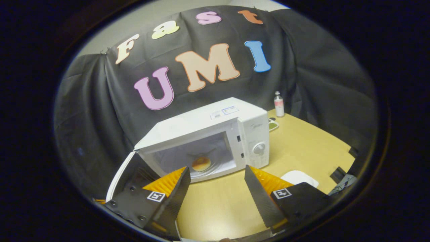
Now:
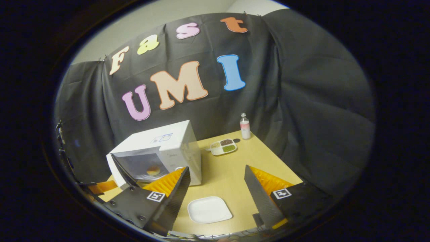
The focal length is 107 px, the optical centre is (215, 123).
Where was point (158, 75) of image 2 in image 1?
[184, 55]
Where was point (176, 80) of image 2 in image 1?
[207, 60]
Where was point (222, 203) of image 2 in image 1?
[299, 172]
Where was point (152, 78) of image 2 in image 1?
[177, 59]
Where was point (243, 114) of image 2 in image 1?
[277, 92]
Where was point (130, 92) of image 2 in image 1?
[146, 78]
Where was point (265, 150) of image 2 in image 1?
[303, 124]
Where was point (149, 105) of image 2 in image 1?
[172, 89]
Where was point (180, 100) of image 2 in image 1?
[212, 80]
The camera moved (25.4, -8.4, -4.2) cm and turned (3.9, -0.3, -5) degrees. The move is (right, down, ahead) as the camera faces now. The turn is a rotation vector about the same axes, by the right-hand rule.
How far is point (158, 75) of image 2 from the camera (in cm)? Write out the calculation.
Same point in image 1: (184, 55)
Lens distortion: too large to triangulate
Estimated depth ≈ 63.6 cm
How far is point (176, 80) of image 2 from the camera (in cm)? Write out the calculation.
Same point in image 1: (207, 60)
Lens distortion: too large to triangulate
Estimated depth ≈ 67.1 cm
